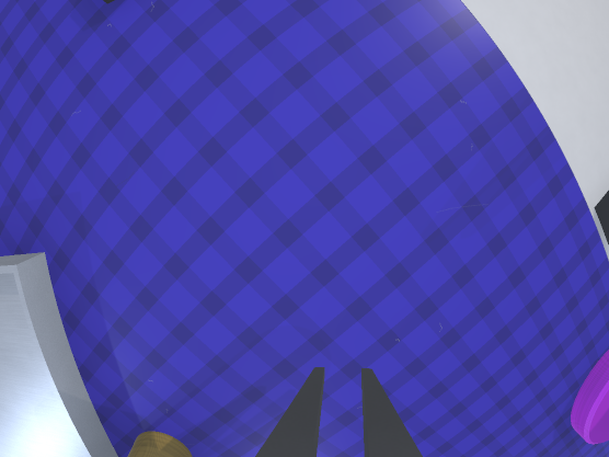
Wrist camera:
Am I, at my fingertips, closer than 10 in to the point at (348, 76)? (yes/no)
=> yes
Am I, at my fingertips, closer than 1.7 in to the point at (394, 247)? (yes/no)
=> no
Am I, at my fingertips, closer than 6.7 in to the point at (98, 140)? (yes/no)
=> yes
